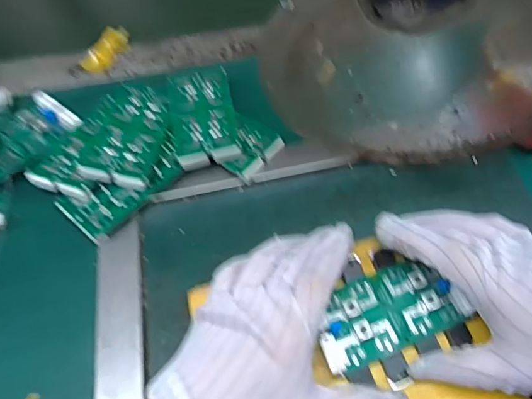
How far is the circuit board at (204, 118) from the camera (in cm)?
40.1
